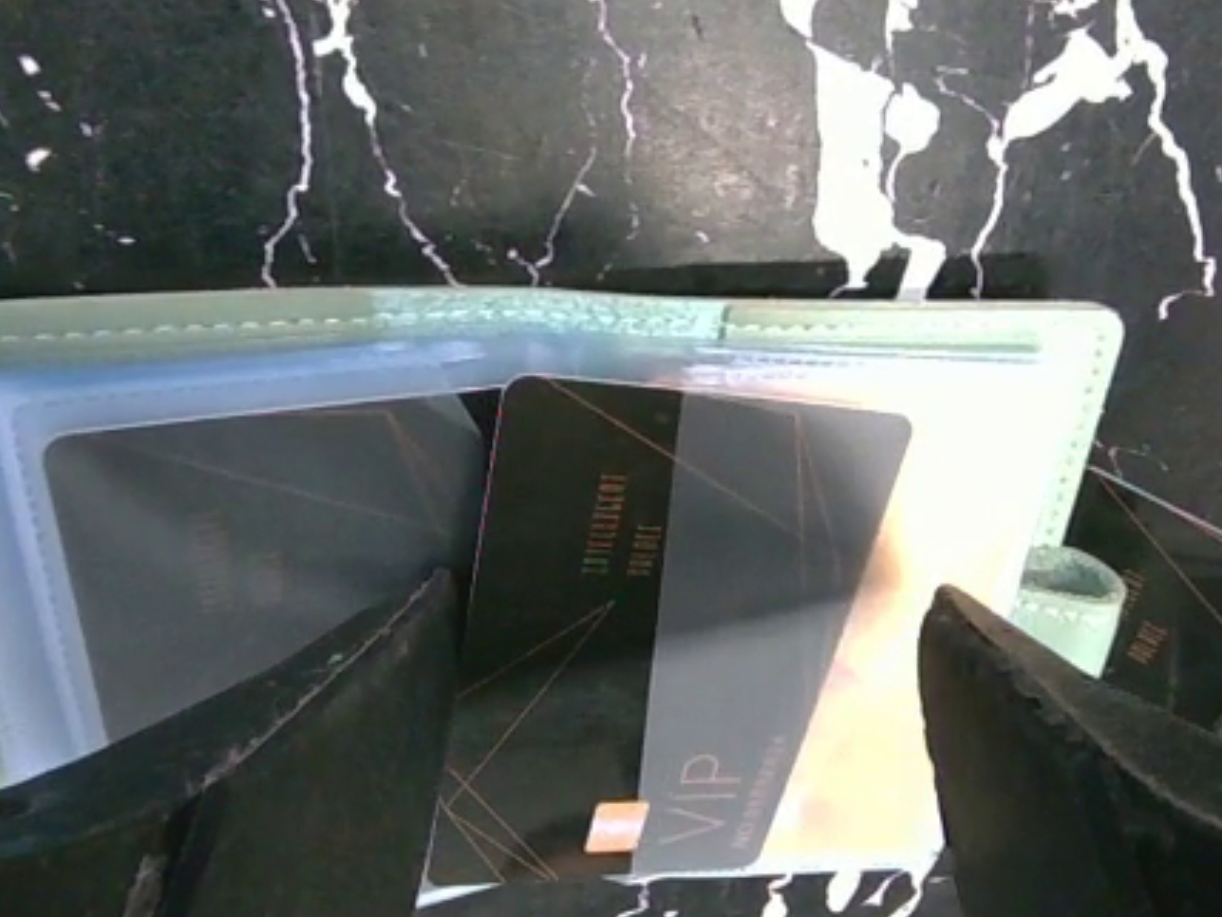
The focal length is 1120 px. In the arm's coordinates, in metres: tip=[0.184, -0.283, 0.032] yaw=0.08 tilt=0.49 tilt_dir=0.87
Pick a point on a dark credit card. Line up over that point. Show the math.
Dark credit card: pixel (670, 533)
Where the gripper would land: (676, 593)
Error right in the image ≈ 0.000 m
Error up in the image ≈ 0.010 m
Image right, in the arm's axes = (cos(yaw), sin(yaw)) = (cos(0.08), sin(0.08)) = (0.997, 0.080)
Image up, in the arm's axes = (-sin(yaw), cos(yaw)) = (-0.080, 0.997)
Move = error right × image right + error up × image up = 0.000 × (0.997, 0.080) + 0.010 × (-0.080, 0.997) = (-0.001, 0.010) m
Target = tip + move = (0.184, -0.283) + (-0.001, 0.010) = (0.183, -0.273) m
Length of the move = √((-0.001)² + 0.010²) = 0.010 m
Lined up before moving (within 0.02 m)? 0.010 < 0.02, so yes
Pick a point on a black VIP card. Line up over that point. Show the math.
Black VIP card: pixel (220, 539)
Where the gripper would land: (676, 593)
Error right in the image ≈ -0.055 m
Error up in the image ≈ 0.017 m
Image right, in the arm's axes = (cos(yaw), sin(yaw)) = (cos(0.08), sin(0.08)) = (0.997, 0.080)
Image up, in the arm's axes = (-sin(yaw), cos(yaw)) = (-0.080, 0.997)
Move = error right × image right + error up × image up = -0.055 × (0.997, 0.080) + 0.017 × (-0.080, 0.997) = (-0.056, 0.013) m
Target = tip + move = (0.184, -0.283) + (-0.056, 0.013) = (0.128, -0.270) m
Length of the move = √((-0.056)² + 0.013²) = 0.057 m
Lined up before moving (within 0.02 m)? 0.057 ≥ 0.02, so no
